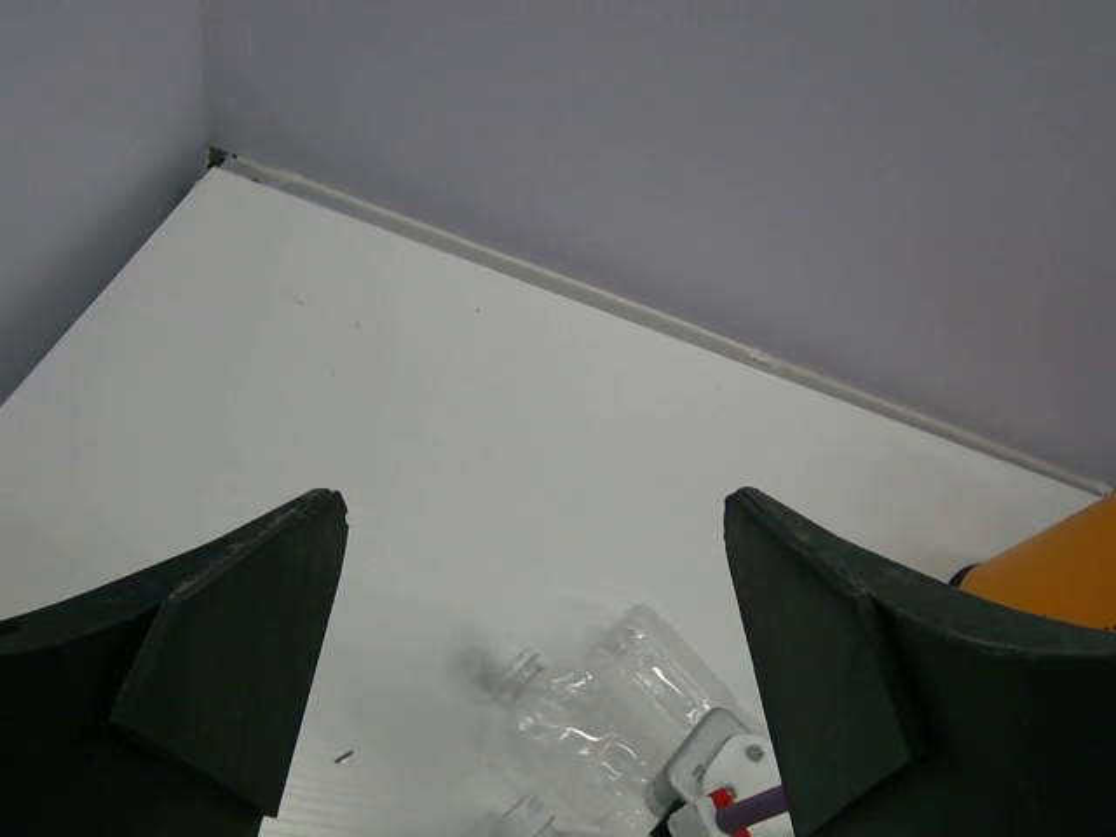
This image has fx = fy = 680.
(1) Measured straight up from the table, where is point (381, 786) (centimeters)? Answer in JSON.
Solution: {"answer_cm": 0.0}
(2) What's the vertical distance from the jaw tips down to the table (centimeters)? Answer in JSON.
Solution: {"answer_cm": 31.4}
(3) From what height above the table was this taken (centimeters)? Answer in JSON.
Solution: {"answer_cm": 43.5}
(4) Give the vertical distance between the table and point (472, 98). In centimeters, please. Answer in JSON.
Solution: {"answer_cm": 13.4}
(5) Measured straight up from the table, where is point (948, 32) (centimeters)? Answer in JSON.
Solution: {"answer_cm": 33.4}
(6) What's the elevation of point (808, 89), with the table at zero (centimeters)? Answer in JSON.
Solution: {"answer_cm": 25.6}
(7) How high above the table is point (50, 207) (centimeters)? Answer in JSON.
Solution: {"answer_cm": 5.8}
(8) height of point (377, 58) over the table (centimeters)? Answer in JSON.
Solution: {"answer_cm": 13.3}
